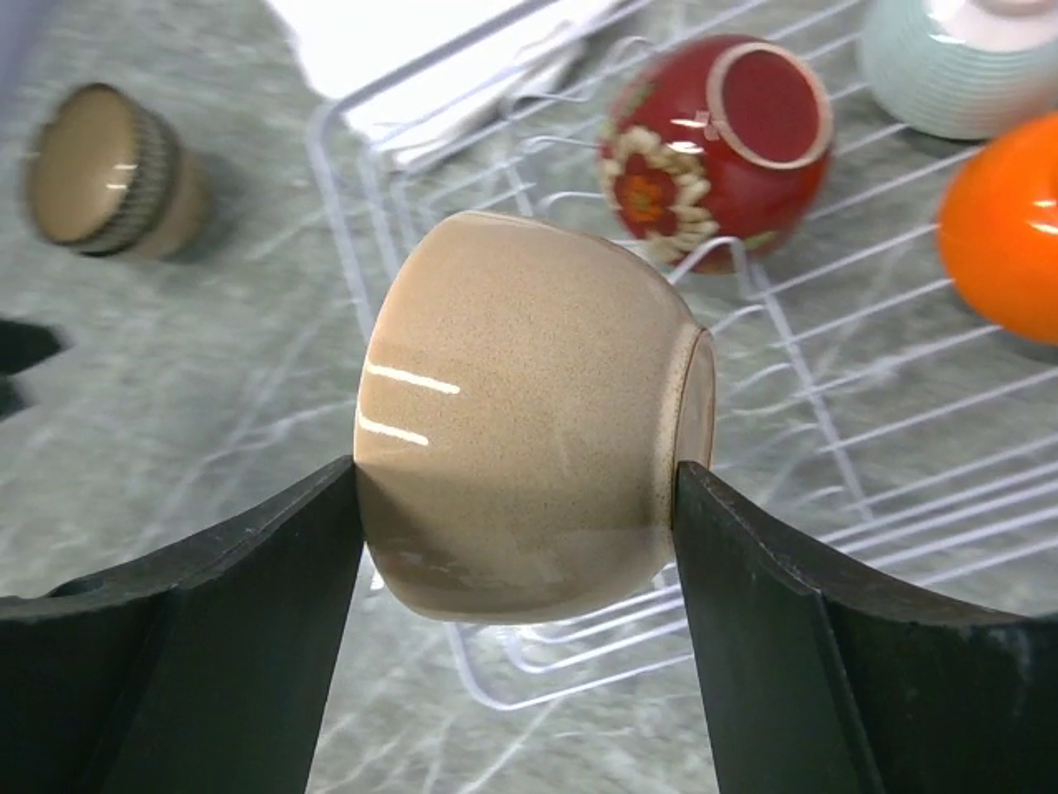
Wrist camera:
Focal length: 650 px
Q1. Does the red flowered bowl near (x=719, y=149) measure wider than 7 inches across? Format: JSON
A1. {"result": false}

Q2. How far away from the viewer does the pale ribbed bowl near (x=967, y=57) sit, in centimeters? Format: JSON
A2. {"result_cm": 31}

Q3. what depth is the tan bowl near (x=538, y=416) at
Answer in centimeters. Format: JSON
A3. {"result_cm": 13}

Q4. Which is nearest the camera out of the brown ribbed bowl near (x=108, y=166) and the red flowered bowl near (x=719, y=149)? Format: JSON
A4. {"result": "red flowered bowl"}

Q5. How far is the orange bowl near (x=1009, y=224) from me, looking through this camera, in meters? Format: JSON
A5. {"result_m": 0.29}

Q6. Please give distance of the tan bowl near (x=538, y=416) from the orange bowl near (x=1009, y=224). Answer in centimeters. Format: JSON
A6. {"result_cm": 27}

